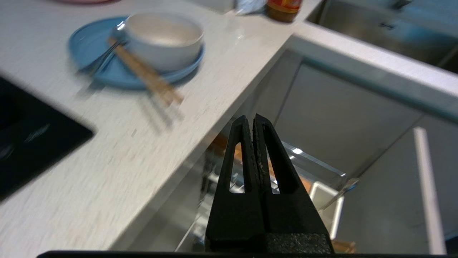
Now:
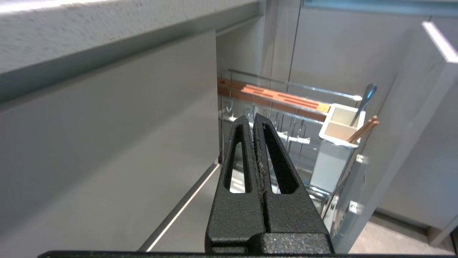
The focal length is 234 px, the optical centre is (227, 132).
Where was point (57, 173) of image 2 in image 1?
out of view
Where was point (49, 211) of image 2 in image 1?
out of view
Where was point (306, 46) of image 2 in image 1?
[300, 98]
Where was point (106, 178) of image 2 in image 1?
out of view
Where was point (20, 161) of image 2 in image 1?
out of view
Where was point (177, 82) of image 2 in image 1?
[163, 209]
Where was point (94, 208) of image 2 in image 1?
out of view
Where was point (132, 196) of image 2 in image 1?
out of view
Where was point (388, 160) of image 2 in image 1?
out of view
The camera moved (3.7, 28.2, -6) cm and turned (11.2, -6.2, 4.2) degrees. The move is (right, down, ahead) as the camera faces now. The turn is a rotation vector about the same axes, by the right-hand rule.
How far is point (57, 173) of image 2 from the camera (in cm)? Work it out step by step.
Same point in image 1: out of view, so can't triangulate
Depth ≈ 26.5 cm
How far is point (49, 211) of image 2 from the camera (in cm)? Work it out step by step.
Same point in image 1: out of view, so can't triangulate
Depth ≈ 26.9 cm
